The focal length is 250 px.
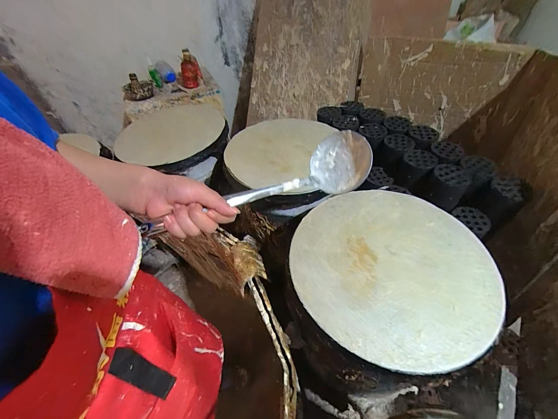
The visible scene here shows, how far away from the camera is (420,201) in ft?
1.96

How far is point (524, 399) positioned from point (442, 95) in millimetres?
1220

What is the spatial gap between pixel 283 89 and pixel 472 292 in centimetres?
133.1

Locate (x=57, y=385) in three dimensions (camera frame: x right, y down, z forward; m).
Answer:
(-0.168, 0.133, 0.193)

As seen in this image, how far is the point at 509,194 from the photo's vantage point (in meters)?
0.71

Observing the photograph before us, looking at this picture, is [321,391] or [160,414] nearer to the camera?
[160,414]

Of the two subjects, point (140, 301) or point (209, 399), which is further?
point (209, 399)

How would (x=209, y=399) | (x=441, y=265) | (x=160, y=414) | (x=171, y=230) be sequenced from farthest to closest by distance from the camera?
1. (x=209, y=399)
2. (x=441, y=265)
3. (x=160, y=414)
4. (x=171, y=230)

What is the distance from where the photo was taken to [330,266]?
49.6 centimetres

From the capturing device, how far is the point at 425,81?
3.897 ft

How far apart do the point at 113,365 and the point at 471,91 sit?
1504 mm

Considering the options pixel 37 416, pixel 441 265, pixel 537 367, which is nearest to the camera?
pixel 37 416

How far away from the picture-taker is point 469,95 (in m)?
1.14

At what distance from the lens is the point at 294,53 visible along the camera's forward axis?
4.312ft

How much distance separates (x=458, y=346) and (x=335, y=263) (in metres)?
0.23

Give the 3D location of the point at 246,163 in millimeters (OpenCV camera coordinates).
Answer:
(-98, -139, 771)

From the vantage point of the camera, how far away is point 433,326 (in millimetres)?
416

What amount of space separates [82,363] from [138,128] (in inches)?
46.82

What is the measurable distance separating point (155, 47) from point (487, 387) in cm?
228.8

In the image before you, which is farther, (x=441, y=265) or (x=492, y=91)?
(x=492, y=91)

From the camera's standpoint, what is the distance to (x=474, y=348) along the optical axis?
39.7 centimetres

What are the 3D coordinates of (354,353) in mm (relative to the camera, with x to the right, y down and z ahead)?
(120, 229, 405)

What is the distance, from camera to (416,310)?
0.43 metres
